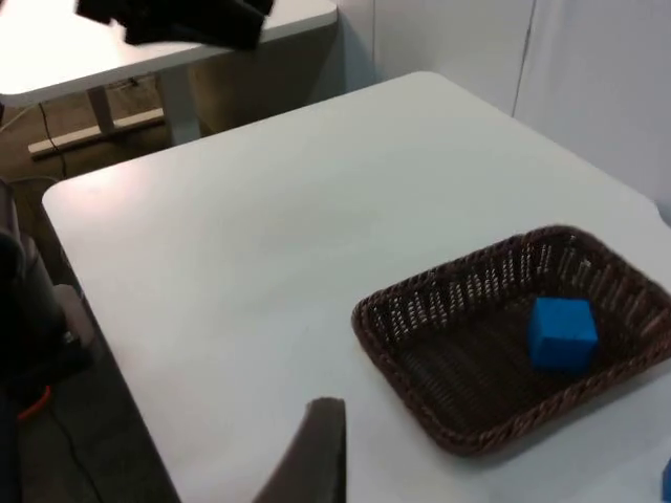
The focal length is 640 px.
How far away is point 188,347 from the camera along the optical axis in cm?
67.7

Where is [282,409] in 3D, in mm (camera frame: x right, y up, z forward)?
(-50, -135, 618)

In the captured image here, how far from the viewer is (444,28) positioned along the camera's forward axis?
107.9 centimetres

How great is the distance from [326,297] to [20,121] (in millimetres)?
2250

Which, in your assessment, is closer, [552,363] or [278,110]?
[552,363]

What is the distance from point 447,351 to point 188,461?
0.274 m

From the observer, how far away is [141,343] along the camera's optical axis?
0.682m

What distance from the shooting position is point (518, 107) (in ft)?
3.298

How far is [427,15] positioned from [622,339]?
682 mm

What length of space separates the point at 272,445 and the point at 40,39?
1018 millimetres

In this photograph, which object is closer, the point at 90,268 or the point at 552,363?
the point at 552,363

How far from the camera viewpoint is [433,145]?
3.174 ft

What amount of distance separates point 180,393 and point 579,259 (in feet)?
1.468

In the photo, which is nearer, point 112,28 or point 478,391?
point 478,391

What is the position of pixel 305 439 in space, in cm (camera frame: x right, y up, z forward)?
(-0.4, -2.6, 9.7)

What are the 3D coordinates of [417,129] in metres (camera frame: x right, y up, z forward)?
(0.131, 0.220, 1.004)

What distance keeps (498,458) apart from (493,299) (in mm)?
187

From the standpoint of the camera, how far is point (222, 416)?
613 mm

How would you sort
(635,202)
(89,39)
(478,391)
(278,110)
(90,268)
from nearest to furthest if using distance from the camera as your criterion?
(478,391), (90,268), (635,202), (89,39), (278,110)

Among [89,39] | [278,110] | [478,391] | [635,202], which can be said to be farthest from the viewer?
[278,110]

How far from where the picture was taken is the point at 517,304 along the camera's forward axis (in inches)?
27.82

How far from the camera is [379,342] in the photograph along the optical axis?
0.598m

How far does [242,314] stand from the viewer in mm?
711
